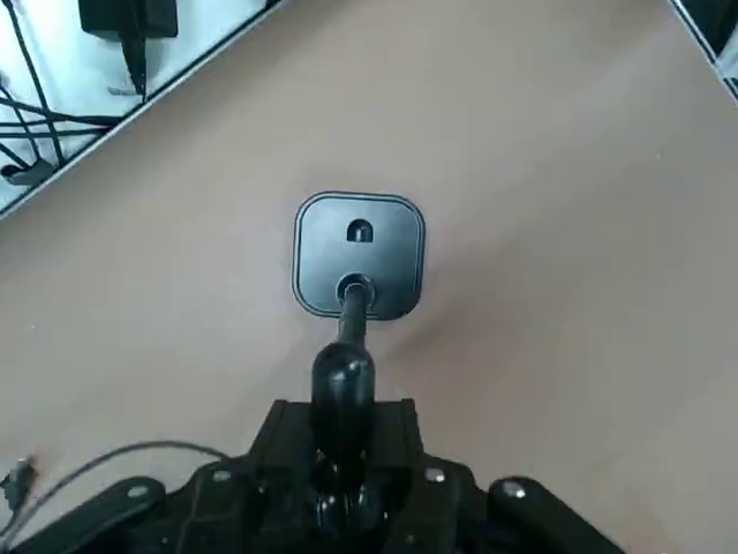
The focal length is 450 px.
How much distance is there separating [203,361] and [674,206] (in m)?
0.505

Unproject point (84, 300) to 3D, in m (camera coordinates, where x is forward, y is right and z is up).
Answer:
(0.444, -0.289, -0.019)

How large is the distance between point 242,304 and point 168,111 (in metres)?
0.203

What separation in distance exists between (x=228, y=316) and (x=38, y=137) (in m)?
0.256

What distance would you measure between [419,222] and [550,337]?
7.15 inches

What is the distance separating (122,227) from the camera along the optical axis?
44.1cm

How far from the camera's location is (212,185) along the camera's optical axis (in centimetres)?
44.1

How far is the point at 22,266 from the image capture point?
441 mm

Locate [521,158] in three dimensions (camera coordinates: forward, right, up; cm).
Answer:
(44.6, 15.0, 12.4)

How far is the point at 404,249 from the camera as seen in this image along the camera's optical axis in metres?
0.430

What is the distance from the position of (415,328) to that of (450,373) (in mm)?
59

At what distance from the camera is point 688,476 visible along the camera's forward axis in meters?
0.467

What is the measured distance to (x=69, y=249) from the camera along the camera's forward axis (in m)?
0.441

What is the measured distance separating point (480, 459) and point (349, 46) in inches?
17.26

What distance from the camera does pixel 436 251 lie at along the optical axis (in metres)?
0.450

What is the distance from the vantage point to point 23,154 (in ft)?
1.430

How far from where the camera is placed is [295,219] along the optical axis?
0.432m

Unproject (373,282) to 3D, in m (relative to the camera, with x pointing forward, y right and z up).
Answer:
(0.432, 0.000, 0.000)
